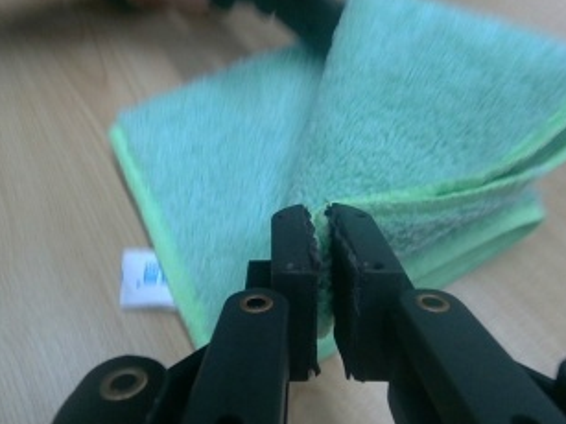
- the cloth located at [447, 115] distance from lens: 14 cm
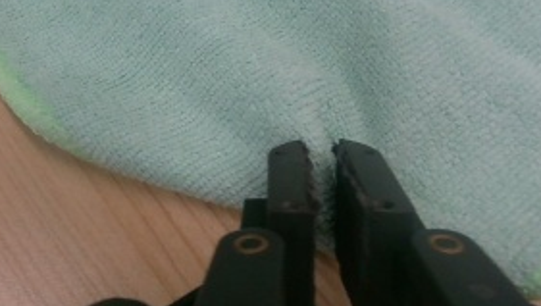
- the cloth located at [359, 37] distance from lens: 11 cm
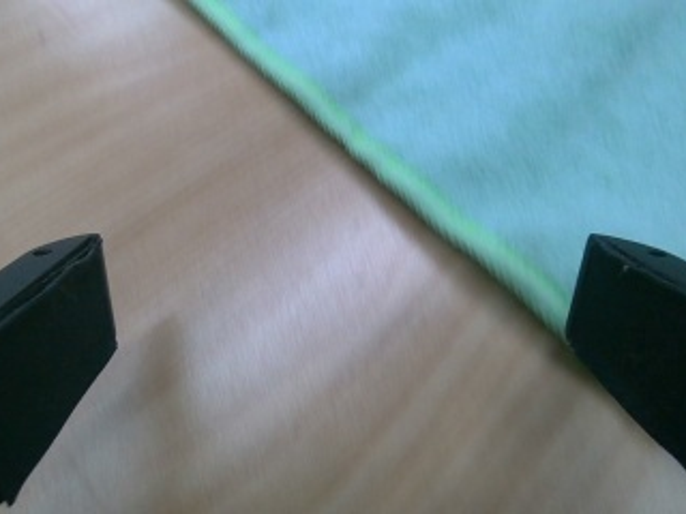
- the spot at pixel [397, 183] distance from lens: 13 cm
